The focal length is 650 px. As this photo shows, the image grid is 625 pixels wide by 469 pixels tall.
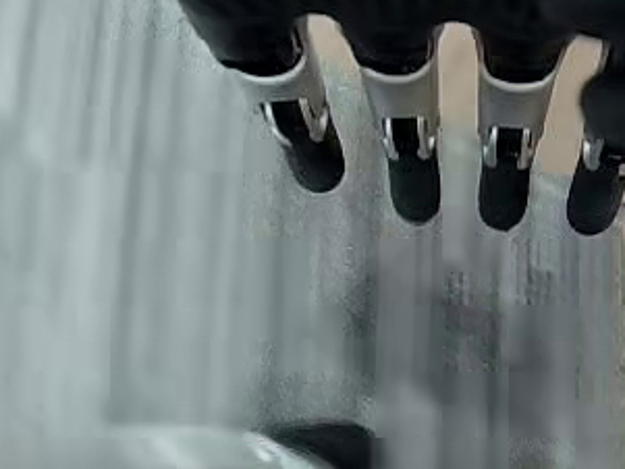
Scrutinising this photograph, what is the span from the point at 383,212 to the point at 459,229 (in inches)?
3.03

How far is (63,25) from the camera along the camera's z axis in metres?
0.709

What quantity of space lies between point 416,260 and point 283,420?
197 mm

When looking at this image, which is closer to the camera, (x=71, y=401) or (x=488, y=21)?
(x=488, y=21)

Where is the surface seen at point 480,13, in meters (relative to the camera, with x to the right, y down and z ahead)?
(0.021, -0.026, 0.083)

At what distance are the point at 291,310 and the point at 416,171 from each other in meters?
0.436

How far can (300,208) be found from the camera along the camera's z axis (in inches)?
25.58

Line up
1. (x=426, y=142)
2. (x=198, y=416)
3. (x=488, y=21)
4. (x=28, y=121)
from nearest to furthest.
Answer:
1. (x=488, y=21)
2. (x=426, y=142)
3. (x=198, y=416)
4. (x=28, y=121)

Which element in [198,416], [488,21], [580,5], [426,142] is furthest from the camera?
[198,416]

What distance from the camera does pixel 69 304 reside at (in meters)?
0.620

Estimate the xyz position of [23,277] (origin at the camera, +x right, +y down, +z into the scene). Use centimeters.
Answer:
(-24.1, 4.3, 62.8)

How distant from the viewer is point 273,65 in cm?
13.2

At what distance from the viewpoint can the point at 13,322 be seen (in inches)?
24.18

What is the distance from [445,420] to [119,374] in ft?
0.946

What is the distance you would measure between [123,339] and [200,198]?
146 millimetres

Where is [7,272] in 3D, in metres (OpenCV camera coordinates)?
(-0.253, 0.040, 0.629)

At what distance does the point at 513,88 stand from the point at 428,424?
48.5 centimetres

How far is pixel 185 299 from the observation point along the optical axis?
0.620 m

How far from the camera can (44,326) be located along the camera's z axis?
2.012 ft

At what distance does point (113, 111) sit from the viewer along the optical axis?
68.1 centimetres

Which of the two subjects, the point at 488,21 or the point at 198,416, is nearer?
the point at 488,21

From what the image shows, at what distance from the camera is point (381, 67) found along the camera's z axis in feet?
0.480
